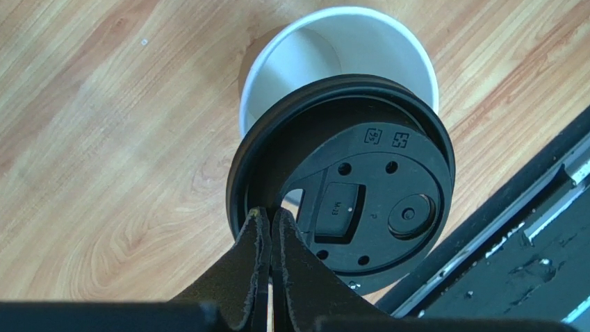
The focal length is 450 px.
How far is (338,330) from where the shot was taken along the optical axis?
0.032 metres

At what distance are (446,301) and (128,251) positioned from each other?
0.251m

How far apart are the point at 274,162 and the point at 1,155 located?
18.5 cm

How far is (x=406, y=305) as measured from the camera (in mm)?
367

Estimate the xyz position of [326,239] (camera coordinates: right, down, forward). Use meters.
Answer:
(0.011, 0.026, 0.160)

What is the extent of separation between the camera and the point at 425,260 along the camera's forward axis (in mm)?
354

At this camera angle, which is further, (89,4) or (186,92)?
(186,92)

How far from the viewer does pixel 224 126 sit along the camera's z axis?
0.897 feet

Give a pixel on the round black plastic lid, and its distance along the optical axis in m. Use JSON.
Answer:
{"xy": [356, 180], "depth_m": 0.151}

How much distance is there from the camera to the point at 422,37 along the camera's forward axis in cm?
28.7

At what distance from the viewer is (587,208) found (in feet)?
1.226

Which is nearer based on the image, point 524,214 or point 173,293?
point 173,293

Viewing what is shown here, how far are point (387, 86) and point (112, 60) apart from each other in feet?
0.534

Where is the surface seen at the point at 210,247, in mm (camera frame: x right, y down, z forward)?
(-57, 54, 299)

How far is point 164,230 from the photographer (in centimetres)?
28.6

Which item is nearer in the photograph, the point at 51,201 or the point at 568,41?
the point at 51,201

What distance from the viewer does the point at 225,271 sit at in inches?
3.60

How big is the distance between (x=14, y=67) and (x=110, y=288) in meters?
0.148
